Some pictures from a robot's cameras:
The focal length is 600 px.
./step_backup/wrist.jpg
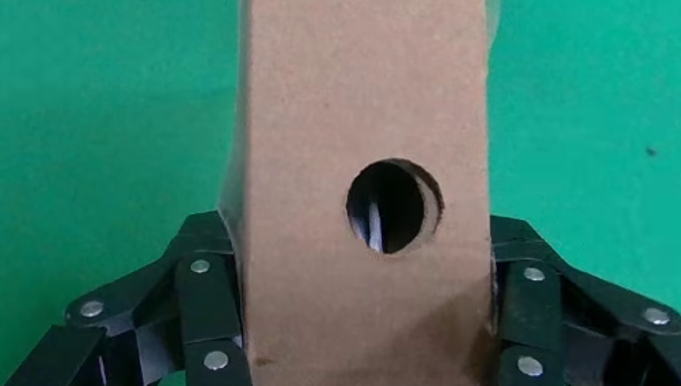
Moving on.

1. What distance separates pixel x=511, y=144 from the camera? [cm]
37.0 cm
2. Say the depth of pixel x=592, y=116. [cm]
37.6 cm
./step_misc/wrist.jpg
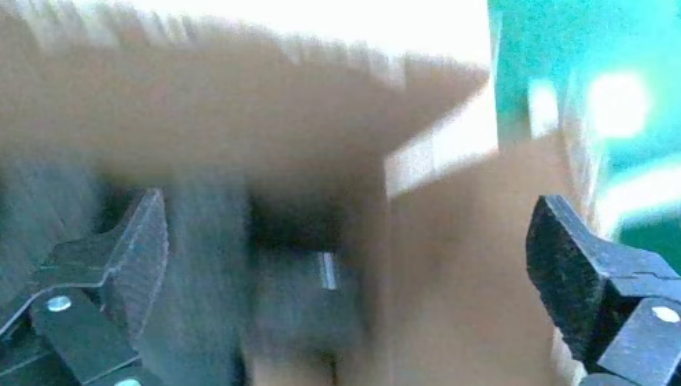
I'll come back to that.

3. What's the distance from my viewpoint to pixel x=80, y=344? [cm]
9.1 cm
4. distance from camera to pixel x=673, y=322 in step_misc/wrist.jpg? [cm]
10.3 cm
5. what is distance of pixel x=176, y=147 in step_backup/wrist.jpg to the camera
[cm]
34.0 cm
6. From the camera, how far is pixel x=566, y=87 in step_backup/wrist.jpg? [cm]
37.7 cm
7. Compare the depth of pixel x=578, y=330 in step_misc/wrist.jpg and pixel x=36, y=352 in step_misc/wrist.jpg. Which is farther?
pixel x=578, y=330 in step_misc/wrist.jpg
